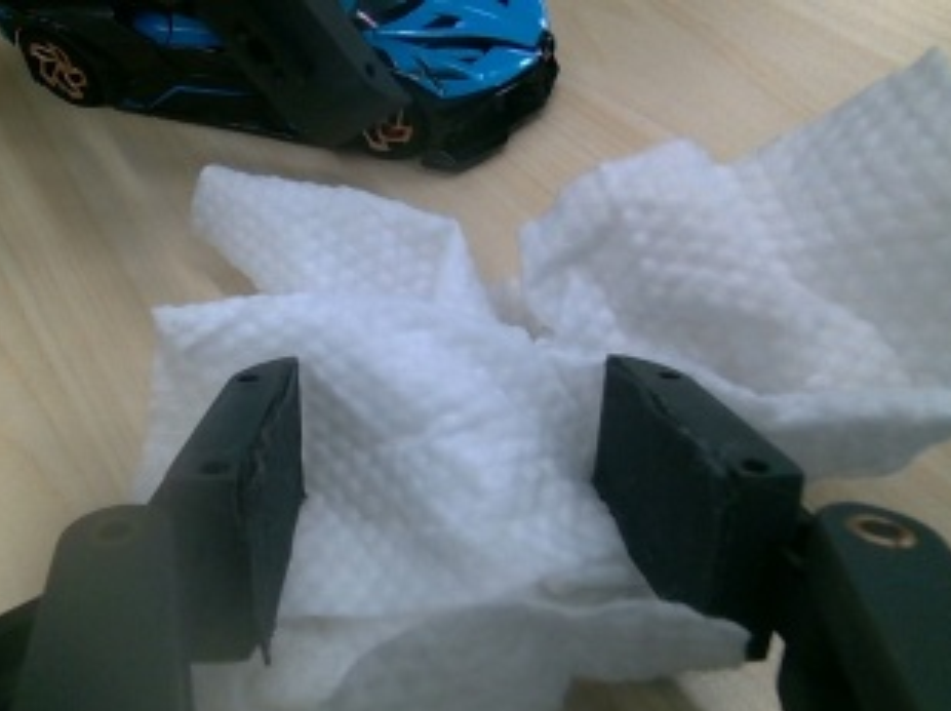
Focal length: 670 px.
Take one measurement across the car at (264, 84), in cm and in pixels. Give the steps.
Physical size ≈ 13.5 cm
Edges: (41, 84), (552, 84)
Size in pixels = 552 - 41 = 511 px
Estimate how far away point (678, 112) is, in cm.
16.1
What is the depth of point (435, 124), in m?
0.148
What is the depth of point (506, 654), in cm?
7.3
